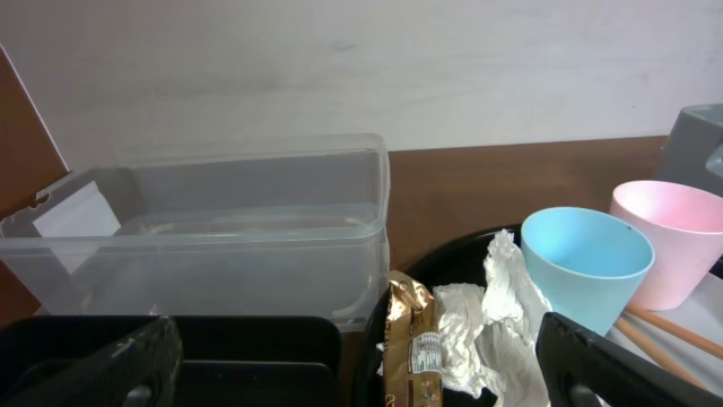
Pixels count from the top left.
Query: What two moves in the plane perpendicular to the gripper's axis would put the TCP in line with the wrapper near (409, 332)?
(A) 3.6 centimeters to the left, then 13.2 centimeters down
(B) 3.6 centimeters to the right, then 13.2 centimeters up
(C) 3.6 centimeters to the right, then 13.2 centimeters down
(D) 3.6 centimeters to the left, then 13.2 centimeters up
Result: (C) 3.6 centimeters to the right, then 13.2 centimeters down
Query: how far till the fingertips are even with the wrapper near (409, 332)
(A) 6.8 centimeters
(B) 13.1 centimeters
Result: (B) 13.1 centimeters
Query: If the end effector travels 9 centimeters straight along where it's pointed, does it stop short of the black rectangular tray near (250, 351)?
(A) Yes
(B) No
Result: (A) Yes
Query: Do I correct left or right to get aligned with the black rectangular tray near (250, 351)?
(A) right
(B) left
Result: (B) left
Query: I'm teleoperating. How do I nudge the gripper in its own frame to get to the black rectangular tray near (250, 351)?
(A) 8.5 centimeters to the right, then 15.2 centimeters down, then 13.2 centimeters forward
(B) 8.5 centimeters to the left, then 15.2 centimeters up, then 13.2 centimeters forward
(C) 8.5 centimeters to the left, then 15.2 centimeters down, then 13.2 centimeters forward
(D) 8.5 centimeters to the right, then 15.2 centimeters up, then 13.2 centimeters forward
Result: (C) 8.5 centimeters to the left, then 15.2 centimeters down, then 13.2 centimeters forward
